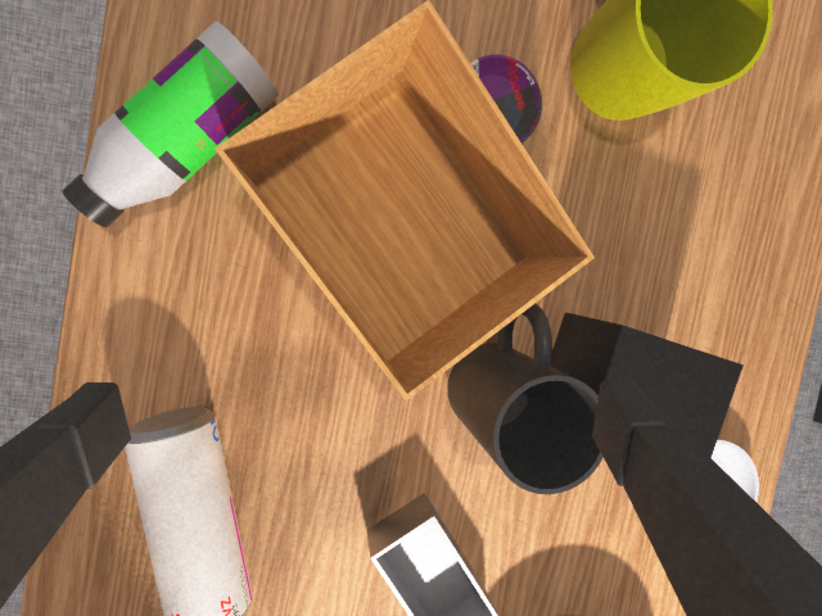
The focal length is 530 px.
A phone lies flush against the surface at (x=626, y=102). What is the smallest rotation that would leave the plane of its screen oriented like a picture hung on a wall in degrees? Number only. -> 3
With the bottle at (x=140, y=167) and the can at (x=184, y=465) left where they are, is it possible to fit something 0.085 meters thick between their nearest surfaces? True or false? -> true
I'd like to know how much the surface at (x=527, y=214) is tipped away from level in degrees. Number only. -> 90
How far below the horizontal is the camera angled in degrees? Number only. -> 80
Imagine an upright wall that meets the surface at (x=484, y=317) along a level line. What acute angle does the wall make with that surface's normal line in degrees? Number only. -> 90
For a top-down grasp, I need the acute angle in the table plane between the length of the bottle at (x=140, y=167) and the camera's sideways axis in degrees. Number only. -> 43
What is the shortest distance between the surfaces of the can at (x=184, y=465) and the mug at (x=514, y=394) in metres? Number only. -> 0.155
